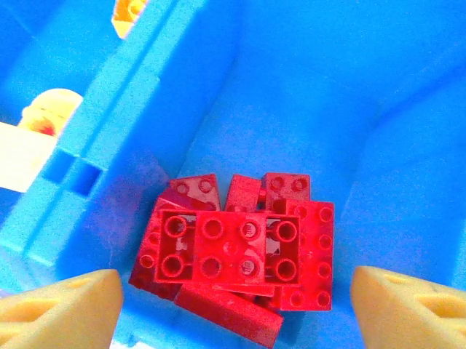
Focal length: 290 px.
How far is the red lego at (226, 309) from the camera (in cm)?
17.2
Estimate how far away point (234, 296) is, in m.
0.168
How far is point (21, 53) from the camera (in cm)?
22.2
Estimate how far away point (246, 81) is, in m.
0.232
